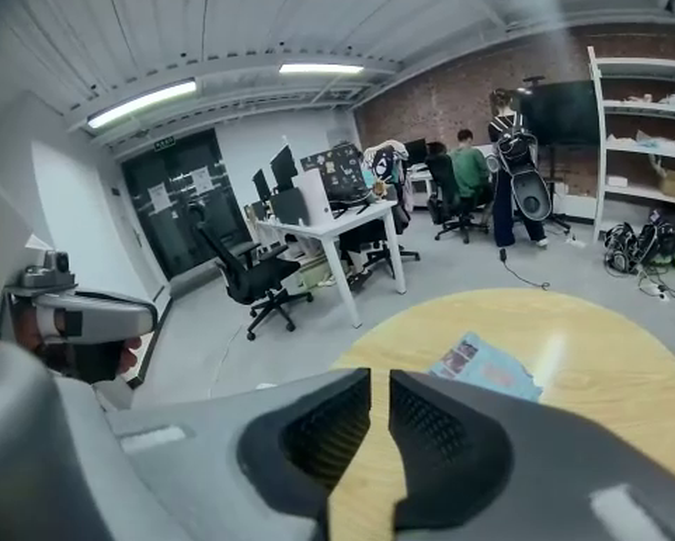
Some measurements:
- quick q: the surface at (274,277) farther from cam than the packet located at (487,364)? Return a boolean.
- true
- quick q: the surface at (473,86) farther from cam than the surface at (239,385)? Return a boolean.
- true
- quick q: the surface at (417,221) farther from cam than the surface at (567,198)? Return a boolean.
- true
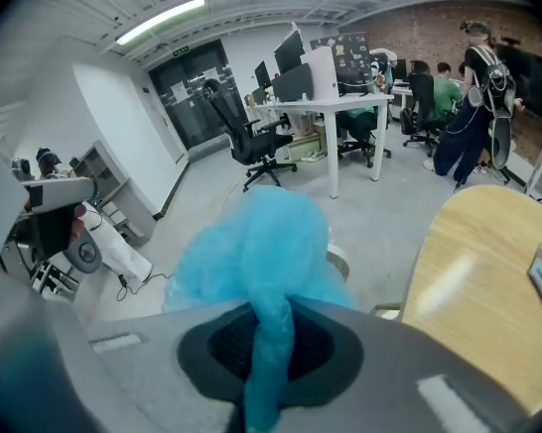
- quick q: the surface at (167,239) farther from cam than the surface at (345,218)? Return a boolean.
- true
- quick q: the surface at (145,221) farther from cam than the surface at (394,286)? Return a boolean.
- true
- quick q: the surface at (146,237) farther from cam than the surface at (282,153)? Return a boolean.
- false
